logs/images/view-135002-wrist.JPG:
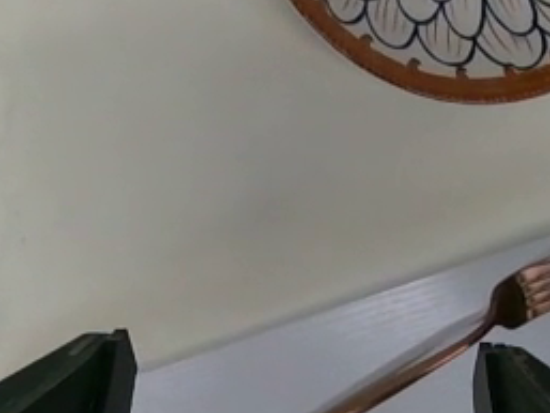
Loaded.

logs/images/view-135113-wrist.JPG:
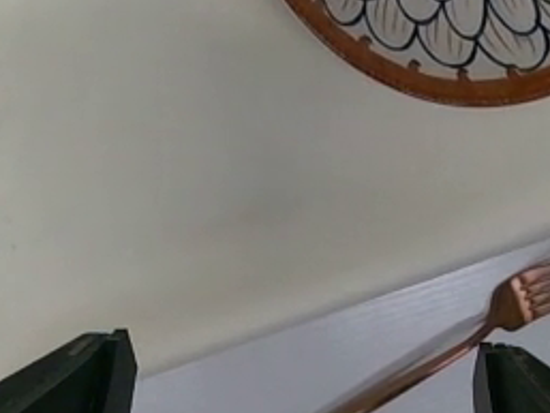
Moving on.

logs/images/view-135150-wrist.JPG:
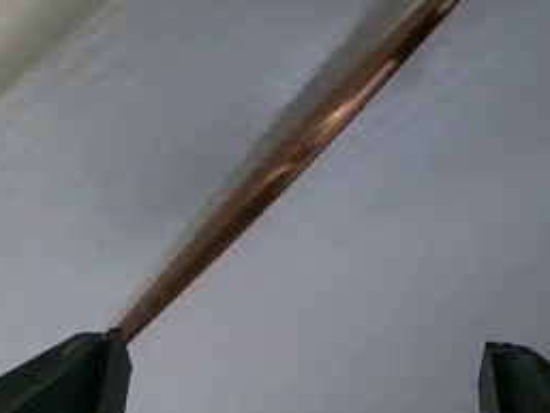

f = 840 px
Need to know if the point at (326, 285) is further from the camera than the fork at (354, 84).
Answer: yes
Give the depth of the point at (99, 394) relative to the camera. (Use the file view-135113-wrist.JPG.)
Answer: about 141 millimeters
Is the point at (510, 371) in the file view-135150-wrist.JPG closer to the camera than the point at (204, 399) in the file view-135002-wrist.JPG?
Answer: yes
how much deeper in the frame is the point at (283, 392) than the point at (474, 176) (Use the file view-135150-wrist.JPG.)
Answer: about 40 millimeters
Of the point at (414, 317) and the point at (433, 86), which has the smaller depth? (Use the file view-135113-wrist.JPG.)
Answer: the point at (433, 86)
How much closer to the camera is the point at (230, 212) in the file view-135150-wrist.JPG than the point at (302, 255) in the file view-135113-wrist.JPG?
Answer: 143 millimeters
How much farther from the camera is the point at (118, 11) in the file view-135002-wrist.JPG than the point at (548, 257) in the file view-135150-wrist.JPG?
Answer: 99 millimeters
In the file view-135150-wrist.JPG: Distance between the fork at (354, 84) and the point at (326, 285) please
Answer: about 58 millimeters
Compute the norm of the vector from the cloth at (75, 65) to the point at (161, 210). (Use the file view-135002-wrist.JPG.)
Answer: about 63 millimeters
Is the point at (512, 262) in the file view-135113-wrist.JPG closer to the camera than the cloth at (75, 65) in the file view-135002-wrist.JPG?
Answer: no
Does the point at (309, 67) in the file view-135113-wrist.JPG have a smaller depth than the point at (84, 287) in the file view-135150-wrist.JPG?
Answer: no
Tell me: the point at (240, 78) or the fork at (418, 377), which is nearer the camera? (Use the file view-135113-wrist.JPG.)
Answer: the point at (240, 78)
